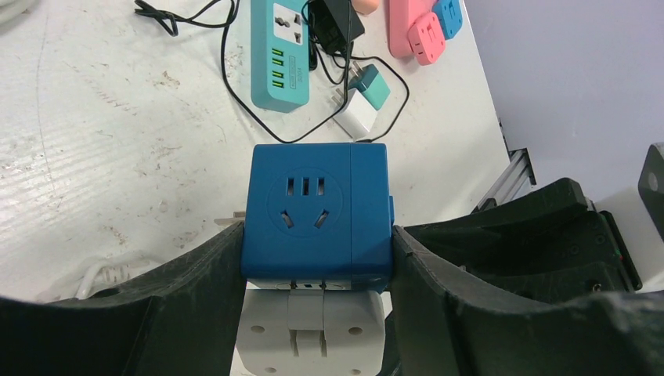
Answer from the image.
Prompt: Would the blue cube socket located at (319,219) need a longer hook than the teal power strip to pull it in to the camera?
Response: no

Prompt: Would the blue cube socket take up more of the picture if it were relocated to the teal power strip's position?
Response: no

